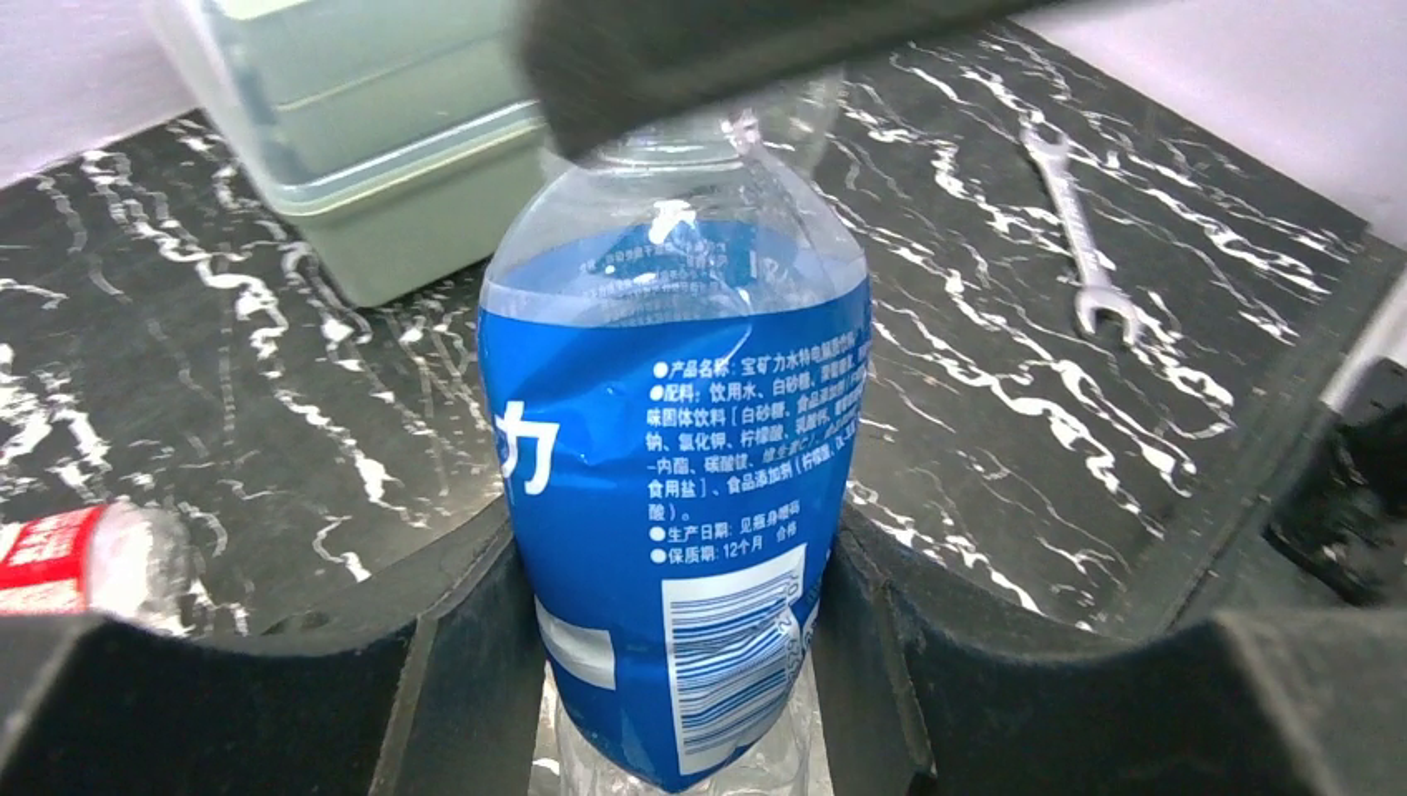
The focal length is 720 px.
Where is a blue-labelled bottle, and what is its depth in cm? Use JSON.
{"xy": [676, 310], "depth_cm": 8.4}
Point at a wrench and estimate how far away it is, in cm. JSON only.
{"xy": [1100, 299], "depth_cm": 51.8}
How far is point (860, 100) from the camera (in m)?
0.62
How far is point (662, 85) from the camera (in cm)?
6.3
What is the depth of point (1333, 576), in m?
0.43
